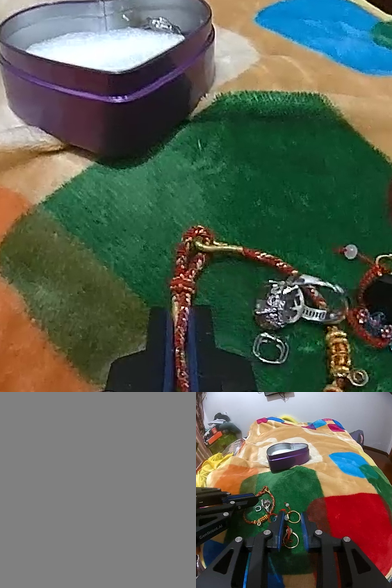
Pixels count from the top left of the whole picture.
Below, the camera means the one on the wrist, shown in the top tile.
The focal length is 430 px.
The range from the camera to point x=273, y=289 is 13.0 cm.
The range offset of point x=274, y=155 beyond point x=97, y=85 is 2.5 cm.
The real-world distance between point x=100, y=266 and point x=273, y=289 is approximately 5.5 cm.
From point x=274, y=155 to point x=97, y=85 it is 7.3 cm.
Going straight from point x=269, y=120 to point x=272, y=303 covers 8.1 cm.
